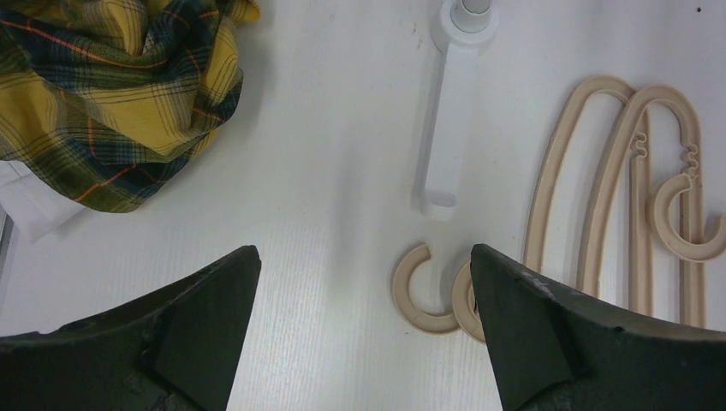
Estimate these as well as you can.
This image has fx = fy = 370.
the surface at [285, 307] camera depth: 12.5in.
the surface at [526, 180] camera depth: 13.4in.
the surface at [341, 188] camera depth: 13.1in.
the surface at [645, 36] camera depth: 14.3in.
the surface at [395, 172] camera depth: 13.3in.
the surface at [173, 228] camera depth: 12.7in.
the surface at [696, 97] depth: 14.1in.
straight-line distance the surface at [696, 97] to the surface at [341, 188]: 14.0in.
